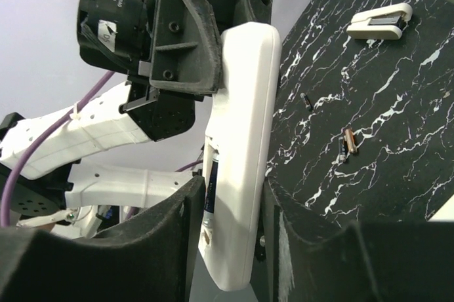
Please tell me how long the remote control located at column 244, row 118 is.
12.7cm
